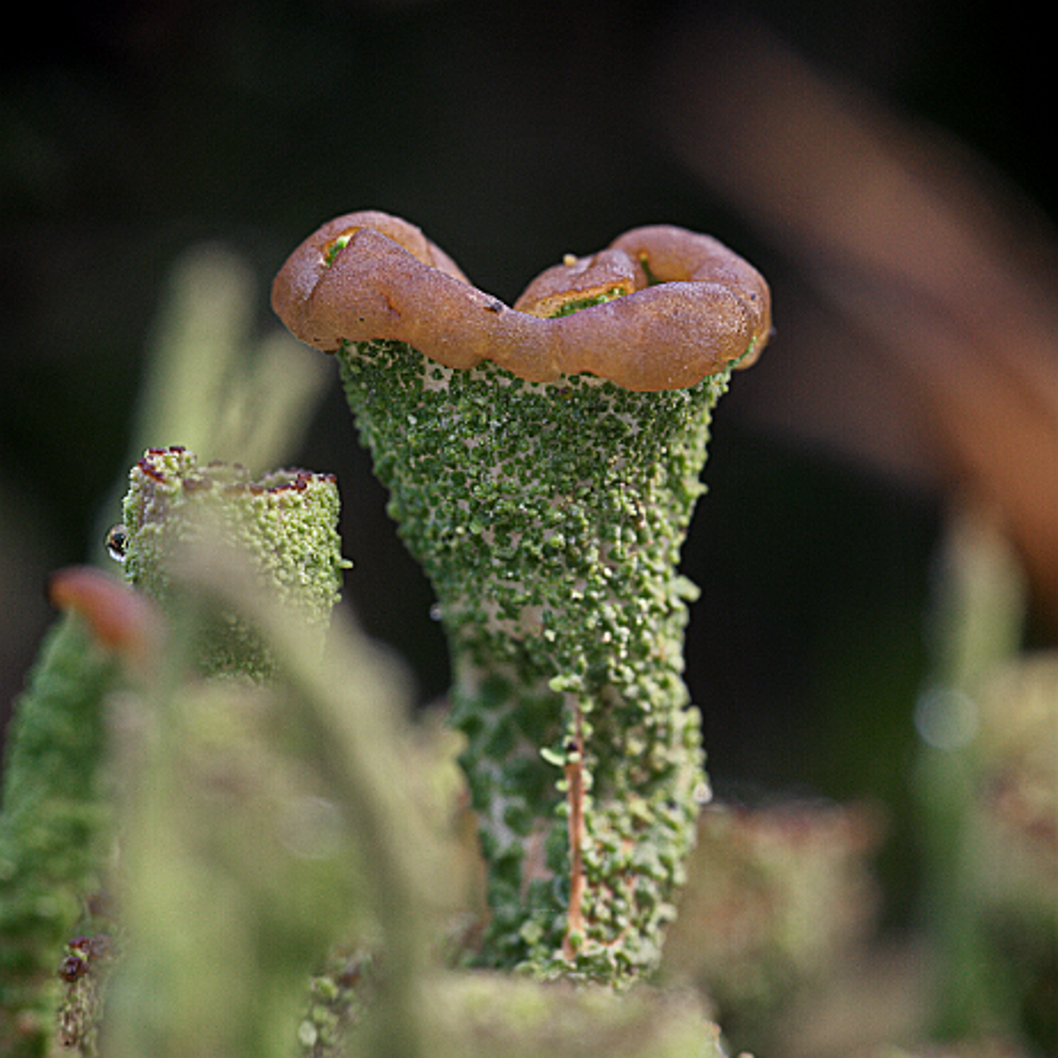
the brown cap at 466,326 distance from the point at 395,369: 0.2 centimetres
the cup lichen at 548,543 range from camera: 2.8 centimetres
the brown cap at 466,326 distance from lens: 2.6 centimetres
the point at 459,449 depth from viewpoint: 2.8 centimetres
